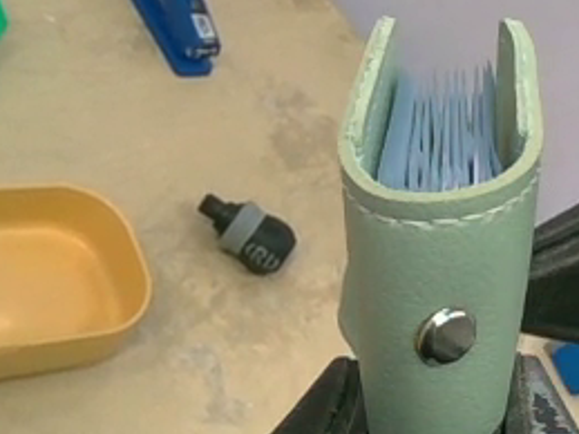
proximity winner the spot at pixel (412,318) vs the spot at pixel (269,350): The spot at pixel (412,318)
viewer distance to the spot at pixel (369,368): 10.6 cm
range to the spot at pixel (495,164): 10.3 cm
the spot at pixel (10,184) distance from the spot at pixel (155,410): 15.2 cm
